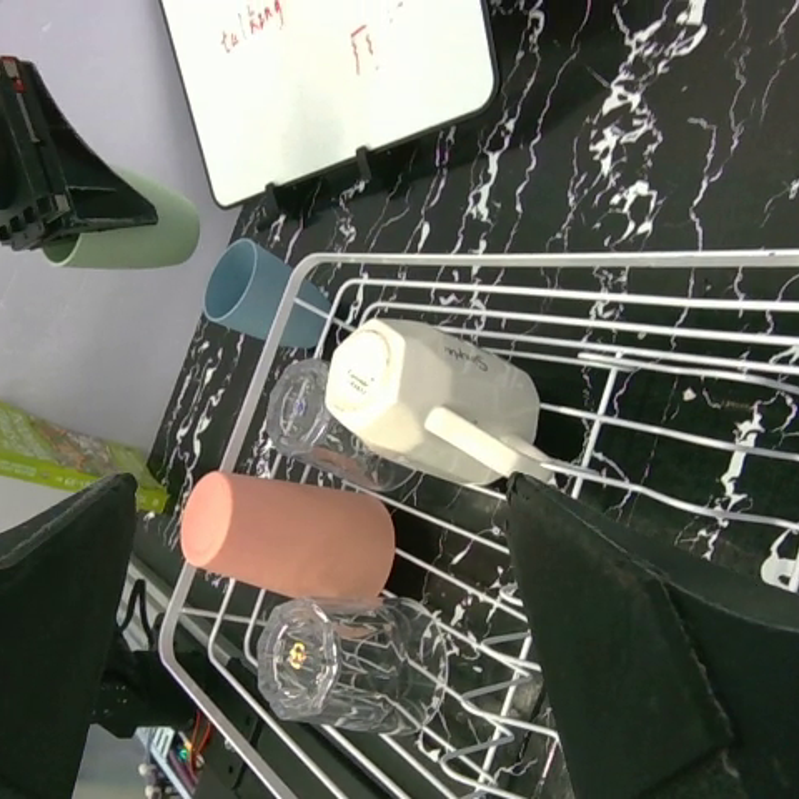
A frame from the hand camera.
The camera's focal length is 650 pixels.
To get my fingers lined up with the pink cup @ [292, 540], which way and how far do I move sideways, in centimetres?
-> Left 1.7 cm.
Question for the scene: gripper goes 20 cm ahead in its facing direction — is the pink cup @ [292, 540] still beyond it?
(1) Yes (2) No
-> 2
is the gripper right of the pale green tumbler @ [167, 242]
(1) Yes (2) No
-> 1
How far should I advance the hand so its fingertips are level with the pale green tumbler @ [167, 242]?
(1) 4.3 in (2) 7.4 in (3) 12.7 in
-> 3
